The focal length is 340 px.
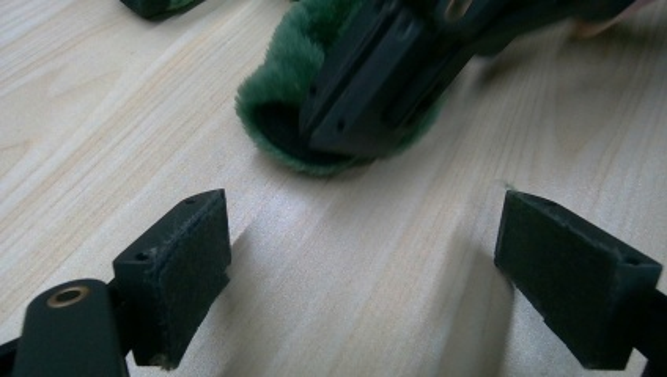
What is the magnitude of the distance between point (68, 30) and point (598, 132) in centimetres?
22.4

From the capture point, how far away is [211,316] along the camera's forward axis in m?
0.096

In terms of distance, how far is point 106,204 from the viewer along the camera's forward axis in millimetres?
111

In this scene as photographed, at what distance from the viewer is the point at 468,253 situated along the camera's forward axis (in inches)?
4.10

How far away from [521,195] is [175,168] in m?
0.107

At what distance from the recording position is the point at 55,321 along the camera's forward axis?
5.0 cm

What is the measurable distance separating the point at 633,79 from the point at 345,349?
154mm

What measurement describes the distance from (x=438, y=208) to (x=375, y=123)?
4.0cm

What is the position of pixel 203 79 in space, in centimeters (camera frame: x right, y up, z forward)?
(-5.2, 4.4, 13.7)

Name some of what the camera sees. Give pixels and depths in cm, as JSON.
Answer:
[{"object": "green cuff", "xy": [276, 110], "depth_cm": 10.1}]

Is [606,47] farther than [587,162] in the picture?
Yes

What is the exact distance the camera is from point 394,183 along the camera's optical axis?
0.378ft

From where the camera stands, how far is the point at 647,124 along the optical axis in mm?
127

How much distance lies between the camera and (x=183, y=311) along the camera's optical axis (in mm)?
65

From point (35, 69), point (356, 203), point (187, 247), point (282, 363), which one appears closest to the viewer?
point (187, 247)

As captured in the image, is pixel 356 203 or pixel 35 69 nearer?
pixel 356 203

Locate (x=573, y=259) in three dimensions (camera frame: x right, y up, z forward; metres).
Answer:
(0.046, -0.014, 0.065)

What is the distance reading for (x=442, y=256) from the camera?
0.104 meters
